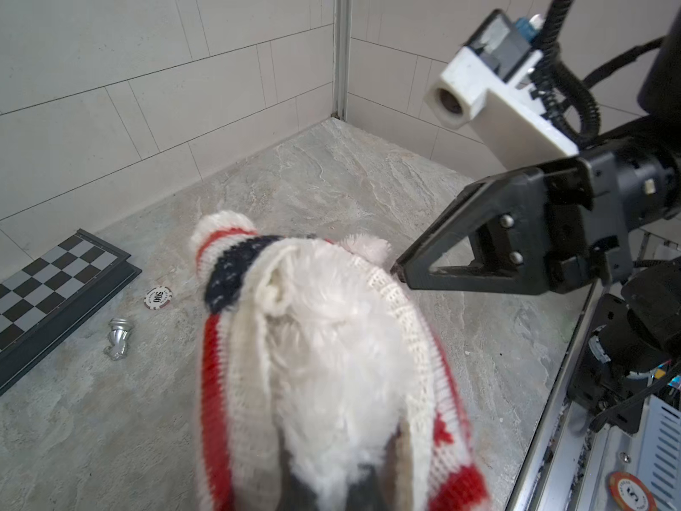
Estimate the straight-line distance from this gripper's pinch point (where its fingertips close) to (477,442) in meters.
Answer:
0.322

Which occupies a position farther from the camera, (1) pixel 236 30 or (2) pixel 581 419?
(1) pixel 236 30

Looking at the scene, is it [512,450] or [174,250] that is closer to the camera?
[512,450]

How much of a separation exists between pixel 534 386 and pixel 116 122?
2.493 ft

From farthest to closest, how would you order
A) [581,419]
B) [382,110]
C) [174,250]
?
[382,110] > [174,250] > [581,419]

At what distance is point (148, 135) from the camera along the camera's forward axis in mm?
545

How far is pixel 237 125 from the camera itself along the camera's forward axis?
0.675 meters

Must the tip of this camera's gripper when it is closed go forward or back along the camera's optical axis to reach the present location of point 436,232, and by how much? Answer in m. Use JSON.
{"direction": "forward", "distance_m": 0.088}

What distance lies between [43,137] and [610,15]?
90.0 cm

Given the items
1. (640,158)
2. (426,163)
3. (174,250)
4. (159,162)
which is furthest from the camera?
(426,163)

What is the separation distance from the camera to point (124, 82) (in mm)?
485

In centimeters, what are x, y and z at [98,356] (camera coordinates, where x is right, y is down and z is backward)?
(-33.2, 12.9, -37.0)

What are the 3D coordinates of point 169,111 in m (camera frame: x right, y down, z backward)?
(-0.333, -0.259, -0.555)

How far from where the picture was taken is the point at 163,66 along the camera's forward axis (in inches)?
20.35

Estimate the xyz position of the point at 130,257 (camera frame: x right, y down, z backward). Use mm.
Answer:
(-368, 4, -486)

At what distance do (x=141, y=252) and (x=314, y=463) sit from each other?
56.0 centimetres

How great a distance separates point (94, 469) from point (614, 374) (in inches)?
24.85

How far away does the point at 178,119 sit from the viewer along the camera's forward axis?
57.5cm

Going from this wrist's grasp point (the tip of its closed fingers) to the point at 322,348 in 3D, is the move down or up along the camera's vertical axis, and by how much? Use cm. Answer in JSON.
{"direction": "up", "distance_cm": 3.3}

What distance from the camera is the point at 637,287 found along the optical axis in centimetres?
32.5

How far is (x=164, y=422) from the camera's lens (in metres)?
0.323

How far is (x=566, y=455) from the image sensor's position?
0.321 m

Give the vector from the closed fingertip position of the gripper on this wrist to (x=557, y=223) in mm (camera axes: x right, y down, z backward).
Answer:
(124, -72, -73)

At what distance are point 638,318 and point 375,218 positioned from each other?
1.272 ft

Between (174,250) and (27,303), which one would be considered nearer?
(27,303)

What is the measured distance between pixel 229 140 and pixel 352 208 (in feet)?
1.113

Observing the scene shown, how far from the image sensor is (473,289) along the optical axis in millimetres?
180
